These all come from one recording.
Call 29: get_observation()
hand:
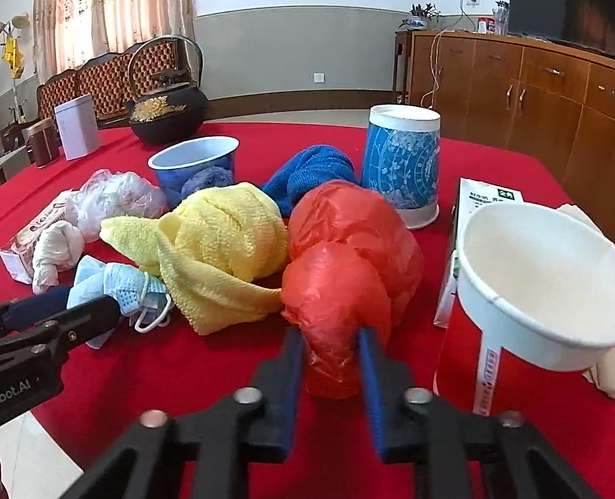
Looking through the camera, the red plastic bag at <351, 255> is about 126mm away.
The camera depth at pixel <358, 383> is 116mm.
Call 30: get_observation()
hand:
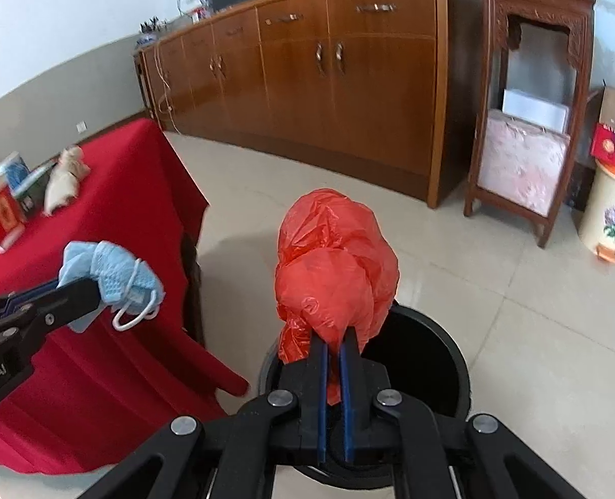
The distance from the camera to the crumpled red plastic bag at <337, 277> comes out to 123mm.
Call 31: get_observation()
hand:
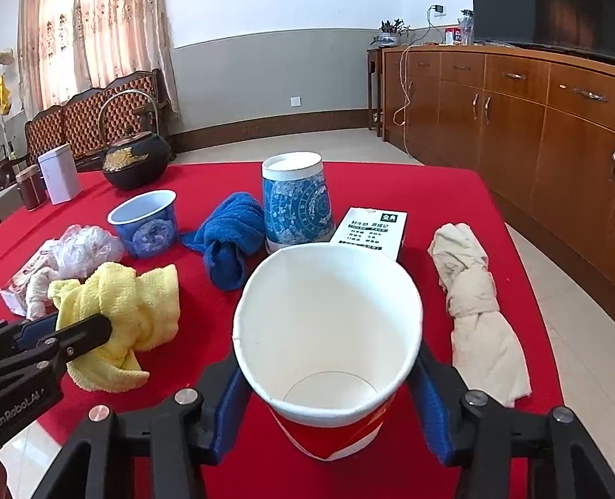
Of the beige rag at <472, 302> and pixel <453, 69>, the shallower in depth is the beige rag at <472, 302>.
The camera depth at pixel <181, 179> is 537mm.
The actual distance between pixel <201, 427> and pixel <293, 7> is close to 2866mm.
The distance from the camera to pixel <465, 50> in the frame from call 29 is 1268mm.
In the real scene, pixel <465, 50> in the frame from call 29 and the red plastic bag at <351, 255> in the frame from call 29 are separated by 1775mm, point to point.
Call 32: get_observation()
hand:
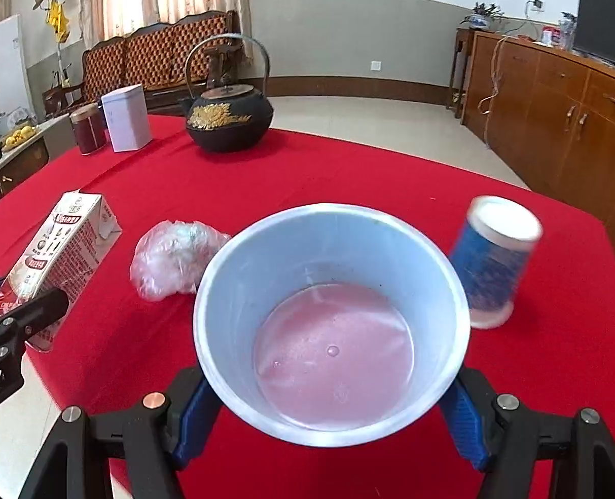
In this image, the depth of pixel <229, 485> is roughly 137mm.
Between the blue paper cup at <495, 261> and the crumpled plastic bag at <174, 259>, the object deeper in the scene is the crumpled plastic bag.
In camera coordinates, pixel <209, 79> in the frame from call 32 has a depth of 1780mm.
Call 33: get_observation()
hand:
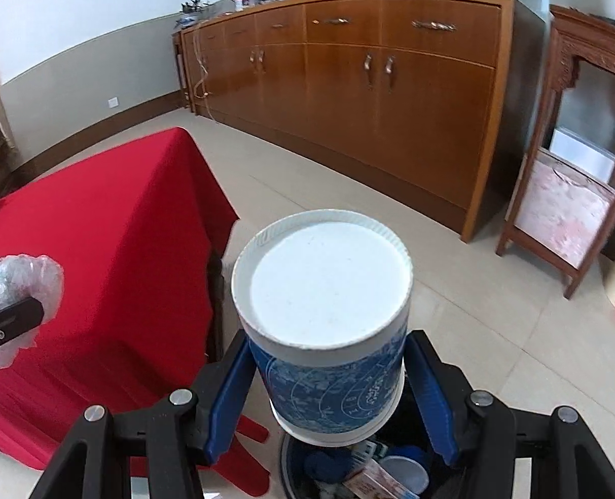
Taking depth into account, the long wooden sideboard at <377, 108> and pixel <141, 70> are 2398mm apart.
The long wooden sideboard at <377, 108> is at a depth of 953mm.
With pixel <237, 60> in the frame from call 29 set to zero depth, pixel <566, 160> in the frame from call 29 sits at -1381mm.
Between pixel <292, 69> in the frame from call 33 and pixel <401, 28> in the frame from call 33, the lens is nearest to pixel <401, 28> in the frame from call 33.
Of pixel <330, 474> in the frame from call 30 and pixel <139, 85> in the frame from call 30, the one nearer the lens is pixel <330, 474> in the frame from call 30.
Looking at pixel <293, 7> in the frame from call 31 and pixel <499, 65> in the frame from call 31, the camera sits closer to pixel <499, 65> in the frame from call 31.
